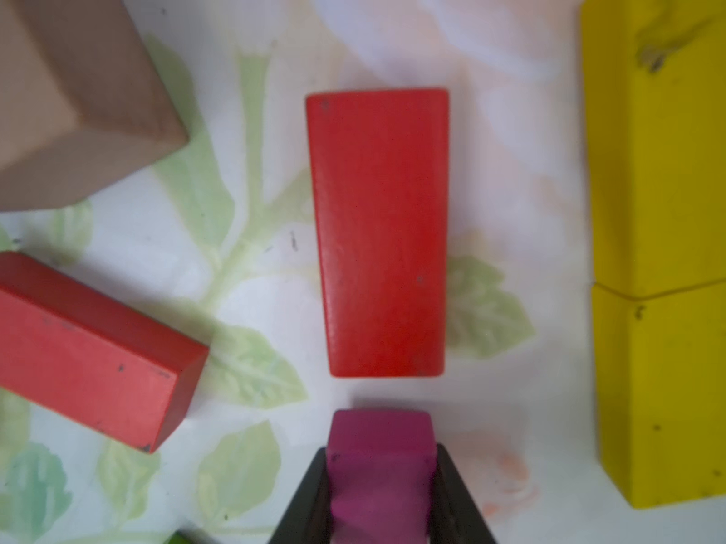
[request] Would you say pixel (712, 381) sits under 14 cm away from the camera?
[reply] yes
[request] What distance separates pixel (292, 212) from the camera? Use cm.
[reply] about 8.5 cm
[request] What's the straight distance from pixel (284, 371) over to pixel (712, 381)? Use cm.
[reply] about 11.4 cm
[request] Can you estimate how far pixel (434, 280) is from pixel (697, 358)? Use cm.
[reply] about 6.6 cm
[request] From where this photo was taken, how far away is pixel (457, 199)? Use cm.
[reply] about 7.9 cm
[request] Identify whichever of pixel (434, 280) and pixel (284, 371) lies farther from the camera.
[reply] pixel (284, 371)
